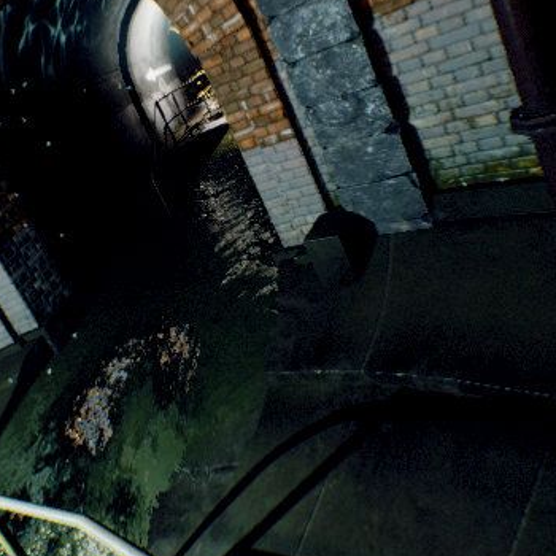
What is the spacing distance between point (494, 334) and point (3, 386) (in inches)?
189

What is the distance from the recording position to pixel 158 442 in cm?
442

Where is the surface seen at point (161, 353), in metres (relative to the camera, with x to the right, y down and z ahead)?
(-1.30, 0.80, 5.65)

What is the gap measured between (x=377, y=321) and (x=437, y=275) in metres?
0.57

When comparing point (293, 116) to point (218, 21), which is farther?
point (293, 116)

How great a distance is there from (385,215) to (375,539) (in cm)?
243

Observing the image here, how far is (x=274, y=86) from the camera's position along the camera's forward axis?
4204 mm

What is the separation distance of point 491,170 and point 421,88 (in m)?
0.80

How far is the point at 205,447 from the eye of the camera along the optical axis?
3961mm

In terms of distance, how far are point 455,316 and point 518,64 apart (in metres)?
1.68

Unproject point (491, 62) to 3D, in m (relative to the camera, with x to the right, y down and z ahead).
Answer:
(1.43, -1.48, 3.56)

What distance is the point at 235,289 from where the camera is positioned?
6288 mm

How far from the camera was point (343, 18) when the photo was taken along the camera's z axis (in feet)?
11.8

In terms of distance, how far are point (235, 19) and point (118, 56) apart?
9111mm

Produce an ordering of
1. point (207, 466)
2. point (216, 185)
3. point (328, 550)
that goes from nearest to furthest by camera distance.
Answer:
1. point (328, 550)
2. point (207, 466)
3. point (216, 185)

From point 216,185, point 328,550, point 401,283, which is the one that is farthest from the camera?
point 216,185

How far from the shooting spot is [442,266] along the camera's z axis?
13.7 ft

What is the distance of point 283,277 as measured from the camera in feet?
16.2

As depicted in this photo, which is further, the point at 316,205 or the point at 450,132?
the point at 316,205

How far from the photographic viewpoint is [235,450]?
376cm

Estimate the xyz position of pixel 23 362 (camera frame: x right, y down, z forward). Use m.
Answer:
(-2.90, 0.96, 5.60)

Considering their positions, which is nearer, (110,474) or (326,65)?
(326,65)

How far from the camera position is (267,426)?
12.5 feet
